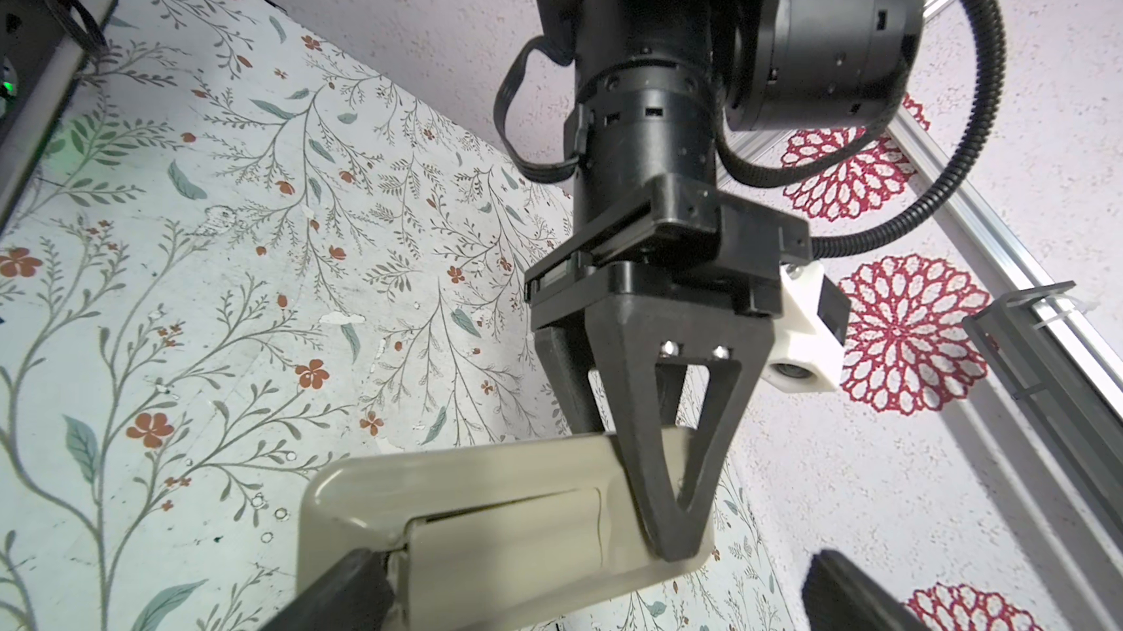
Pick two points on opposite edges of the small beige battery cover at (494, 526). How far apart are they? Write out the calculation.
Physical size ≈ 4.9 cm
Edges: (469, 448), (526, 626)
Apparent size = sqrt((526 - 469)^2 + (626 - 448)^2) = 187 px
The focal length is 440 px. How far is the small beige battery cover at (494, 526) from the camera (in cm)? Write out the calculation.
Depth = focal length * physical size / apparent size = 440 * 4.9 / 187 = 11.5 cm
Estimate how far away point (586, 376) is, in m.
0.165
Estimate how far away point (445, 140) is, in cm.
51.4
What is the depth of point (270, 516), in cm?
22.8
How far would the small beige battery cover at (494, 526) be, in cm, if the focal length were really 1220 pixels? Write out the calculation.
Depth = focal length * physical size / apparent size = 1220 * 4.9 / 187 = 32.0 cm
